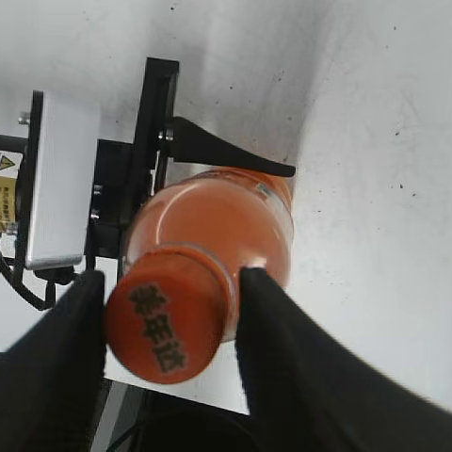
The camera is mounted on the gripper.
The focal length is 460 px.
1. the orange cap located at (167, 308), width
1: 0.5 inches
2: 1.1 inches
2
